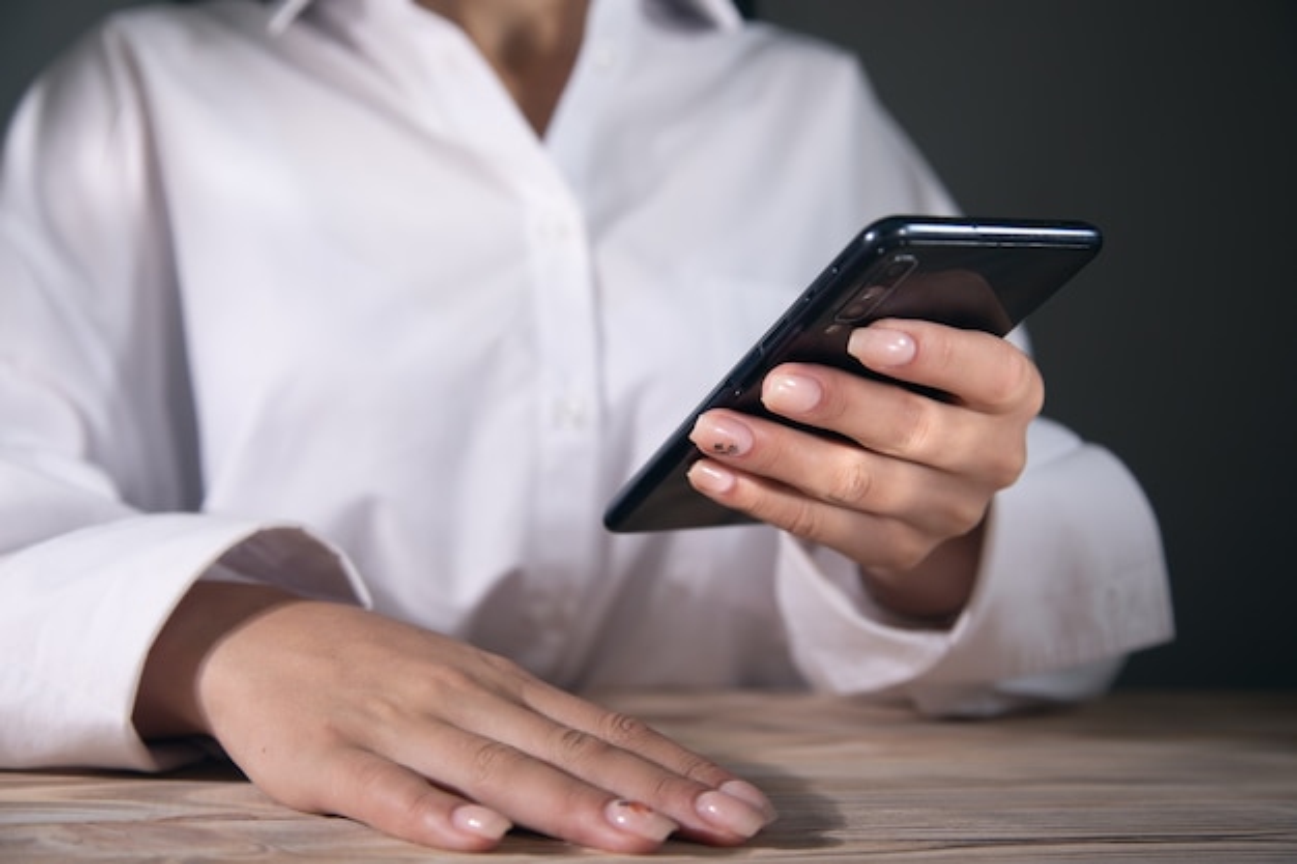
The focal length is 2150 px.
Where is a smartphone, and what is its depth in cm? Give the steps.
Pixel: (856, 299)
Edge pixels: (603, 514), (1088, 224)
Size in the image = √((1088 - 603)² + (514 - 224)²) = 565 px
True size ≈ 14.5 cm
Distance = focal length · true size / size in the image = 2150 · 14.5 / 565 = 55.2 cm
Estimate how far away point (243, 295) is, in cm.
78.7
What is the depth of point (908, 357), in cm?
56.2
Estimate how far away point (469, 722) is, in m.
0.548
